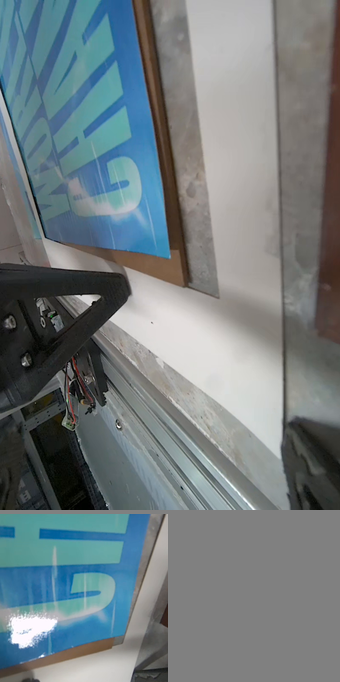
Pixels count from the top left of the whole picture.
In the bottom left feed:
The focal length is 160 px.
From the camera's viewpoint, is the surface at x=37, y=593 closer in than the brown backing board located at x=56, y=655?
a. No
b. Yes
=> b
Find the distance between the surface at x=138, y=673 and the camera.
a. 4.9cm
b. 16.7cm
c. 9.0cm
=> b
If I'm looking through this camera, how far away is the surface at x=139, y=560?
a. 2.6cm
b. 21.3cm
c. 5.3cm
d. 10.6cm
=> d
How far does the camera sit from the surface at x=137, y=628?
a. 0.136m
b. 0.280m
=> a
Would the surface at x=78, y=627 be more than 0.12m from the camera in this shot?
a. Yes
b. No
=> b
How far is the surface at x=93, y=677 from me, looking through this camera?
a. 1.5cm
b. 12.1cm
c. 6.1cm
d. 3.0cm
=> b
